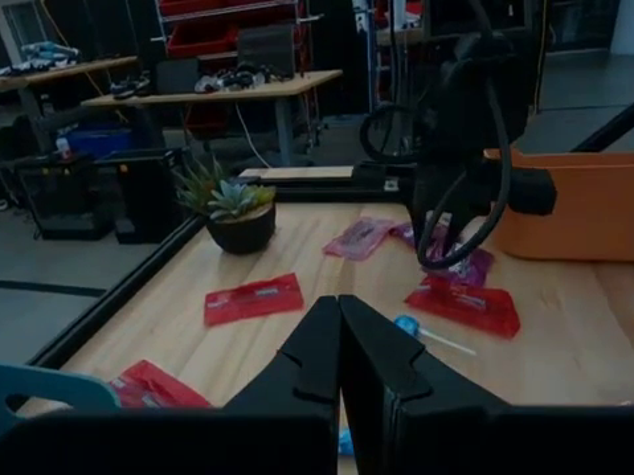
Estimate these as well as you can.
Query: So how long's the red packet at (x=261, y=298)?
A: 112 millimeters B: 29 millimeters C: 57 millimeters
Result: A
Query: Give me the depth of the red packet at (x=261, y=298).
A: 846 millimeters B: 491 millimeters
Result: B
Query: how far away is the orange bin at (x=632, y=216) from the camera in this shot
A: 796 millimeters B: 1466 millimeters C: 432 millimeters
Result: C
